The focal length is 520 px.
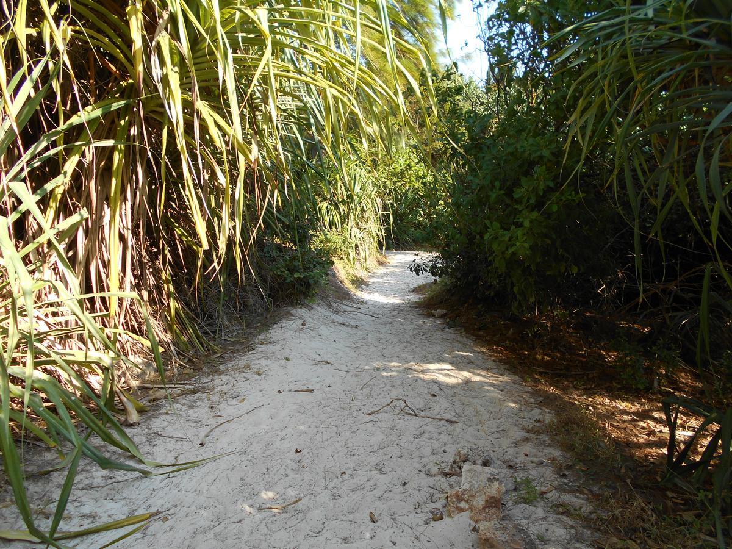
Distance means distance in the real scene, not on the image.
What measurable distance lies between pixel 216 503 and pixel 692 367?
10.1ft

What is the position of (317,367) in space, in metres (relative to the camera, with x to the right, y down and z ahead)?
(-0.33, 0.64, 3.55)

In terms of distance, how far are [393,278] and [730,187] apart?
6.75 m

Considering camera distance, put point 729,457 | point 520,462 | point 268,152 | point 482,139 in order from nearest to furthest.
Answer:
point 729,457
point 520,462
point 268,152
point 482,139

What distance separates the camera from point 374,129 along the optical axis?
2.44 m

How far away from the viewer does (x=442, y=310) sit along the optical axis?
5418 millimetres

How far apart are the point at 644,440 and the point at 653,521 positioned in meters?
0.85

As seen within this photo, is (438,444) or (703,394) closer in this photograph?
(438,444)

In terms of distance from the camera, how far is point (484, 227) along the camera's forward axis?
3742mm

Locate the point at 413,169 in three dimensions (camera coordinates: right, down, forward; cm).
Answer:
(103, -228, 1131)

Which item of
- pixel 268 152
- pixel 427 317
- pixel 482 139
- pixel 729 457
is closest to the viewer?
pixel 729 457

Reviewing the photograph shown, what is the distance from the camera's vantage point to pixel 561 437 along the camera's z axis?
257cm

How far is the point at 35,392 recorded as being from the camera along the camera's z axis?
6.70 feet

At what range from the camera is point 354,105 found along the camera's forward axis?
2385 millimetres

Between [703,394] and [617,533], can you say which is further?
[703,394]

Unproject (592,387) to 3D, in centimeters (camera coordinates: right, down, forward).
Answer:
(147, 74, 339)

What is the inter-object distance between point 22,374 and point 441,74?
3694 mm

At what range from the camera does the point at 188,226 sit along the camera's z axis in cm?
338

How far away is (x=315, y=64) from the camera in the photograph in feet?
8.07

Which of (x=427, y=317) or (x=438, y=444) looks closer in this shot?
(x=438, y=444)

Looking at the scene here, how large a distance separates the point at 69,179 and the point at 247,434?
1.51m

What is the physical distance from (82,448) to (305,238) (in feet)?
12.0

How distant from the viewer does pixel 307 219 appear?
544 cm
